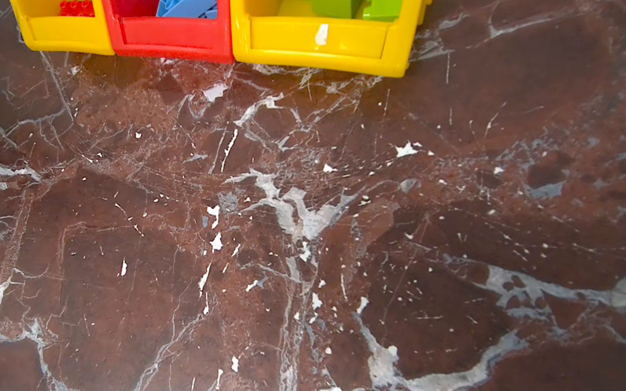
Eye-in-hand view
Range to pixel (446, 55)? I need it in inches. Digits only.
11.5

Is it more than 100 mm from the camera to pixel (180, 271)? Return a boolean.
true

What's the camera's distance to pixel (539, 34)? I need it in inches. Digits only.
11.3

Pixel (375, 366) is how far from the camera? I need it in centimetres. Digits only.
23.3

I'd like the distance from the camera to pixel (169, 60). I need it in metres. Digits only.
0.337

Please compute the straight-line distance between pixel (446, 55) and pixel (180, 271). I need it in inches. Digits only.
9.2

